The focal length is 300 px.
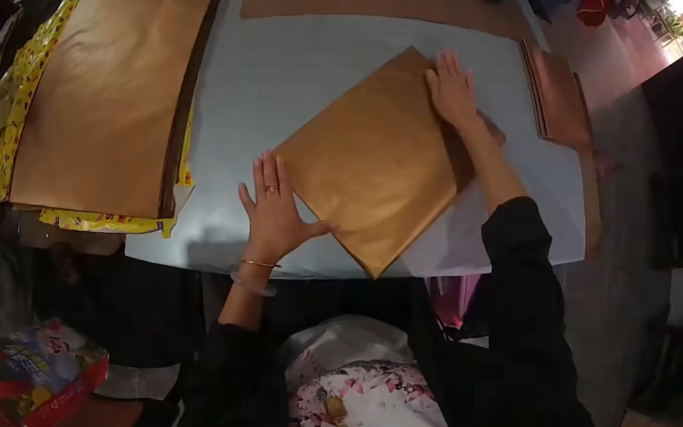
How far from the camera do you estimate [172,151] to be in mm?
420

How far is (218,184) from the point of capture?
42.8 centimetres

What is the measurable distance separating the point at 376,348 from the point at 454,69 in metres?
0.50

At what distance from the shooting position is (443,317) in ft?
2.80

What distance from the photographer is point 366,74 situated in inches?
18.82

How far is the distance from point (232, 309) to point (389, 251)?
0.24 m

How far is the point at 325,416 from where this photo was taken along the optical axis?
0.764ft

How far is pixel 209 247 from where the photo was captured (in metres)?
0.42

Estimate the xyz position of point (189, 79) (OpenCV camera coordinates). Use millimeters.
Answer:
(-262, -238, 438)

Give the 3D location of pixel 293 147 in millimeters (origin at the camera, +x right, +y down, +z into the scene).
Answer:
(-73, -102, 445)

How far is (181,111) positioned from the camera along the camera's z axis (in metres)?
0.43

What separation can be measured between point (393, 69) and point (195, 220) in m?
0.42

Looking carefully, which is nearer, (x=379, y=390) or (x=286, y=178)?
(x=379, y=390)

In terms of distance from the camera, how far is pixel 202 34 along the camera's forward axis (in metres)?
0.45

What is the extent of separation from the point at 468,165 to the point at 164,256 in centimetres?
52.3

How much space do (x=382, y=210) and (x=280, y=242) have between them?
161 millimetres

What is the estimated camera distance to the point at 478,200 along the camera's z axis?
0.47m

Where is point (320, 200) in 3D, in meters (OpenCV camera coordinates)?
(-0.030, -0.018, 0.437)

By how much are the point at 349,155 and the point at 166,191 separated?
0.29 meters
